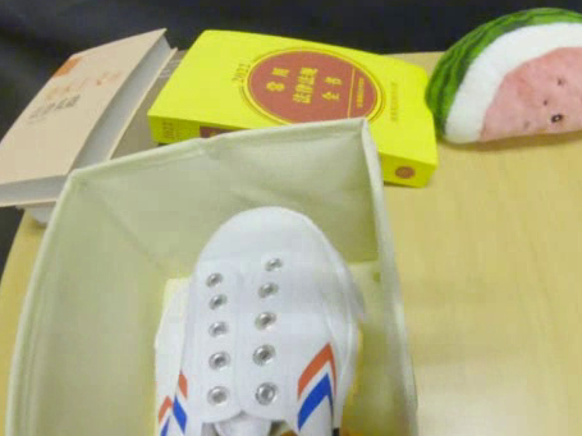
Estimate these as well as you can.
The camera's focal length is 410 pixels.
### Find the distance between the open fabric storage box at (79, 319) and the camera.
22.4 cm

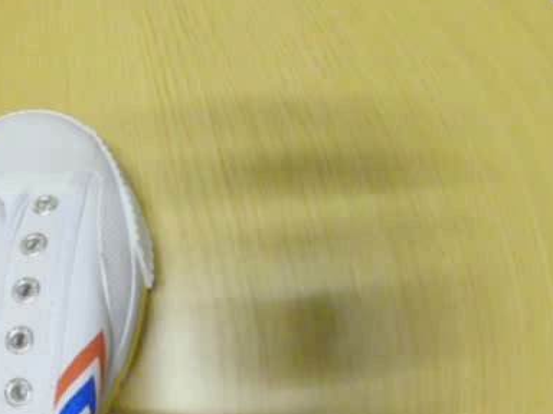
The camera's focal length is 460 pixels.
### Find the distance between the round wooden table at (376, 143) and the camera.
21.6 cm

